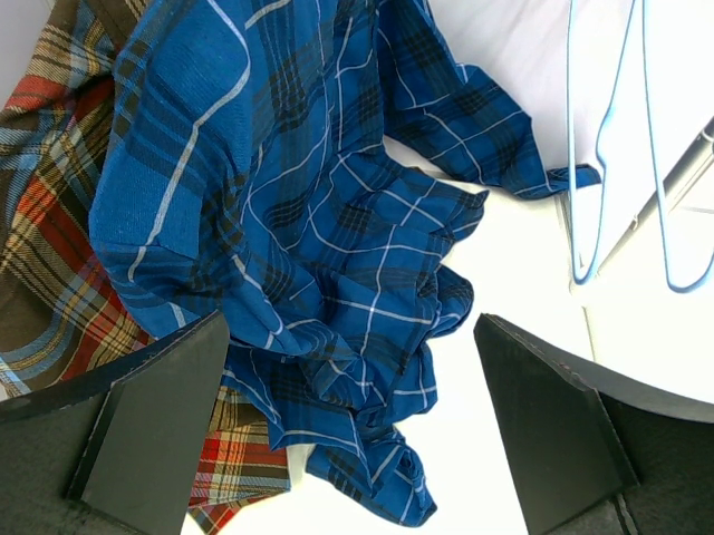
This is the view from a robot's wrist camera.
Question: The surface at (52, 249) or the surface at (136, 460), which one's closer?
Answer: the surface at (136, 460)

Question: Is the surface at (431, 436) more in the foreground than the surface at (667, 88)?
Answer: yes

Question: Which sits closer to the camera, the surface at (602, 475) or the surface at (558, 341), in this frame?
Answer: the surface at (602, 475)

